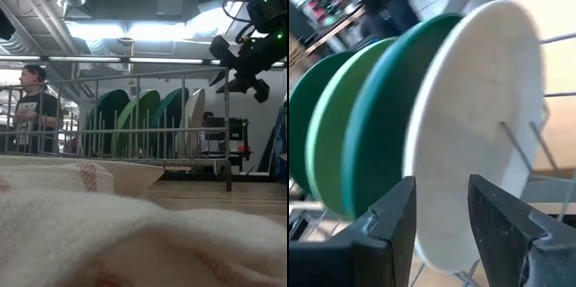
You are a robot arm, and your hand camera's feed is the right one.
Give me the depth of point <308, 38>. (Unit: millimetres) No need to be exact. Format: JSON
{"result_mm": 3342}
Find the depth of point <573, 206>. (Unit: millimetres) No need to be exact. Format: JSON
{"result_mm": 300}
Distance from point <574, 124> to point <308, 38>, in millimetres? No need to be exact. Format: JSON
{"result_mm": 3758}
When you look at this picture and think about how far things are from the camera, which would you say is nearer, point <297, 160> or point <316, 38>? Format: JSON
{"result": "point <297, 160>"}
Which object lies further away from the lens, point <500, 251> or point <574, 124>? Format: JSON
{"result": "point <574, 124>"}
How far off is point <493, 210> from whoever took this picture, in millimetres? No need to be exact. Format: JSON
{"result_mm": 81}
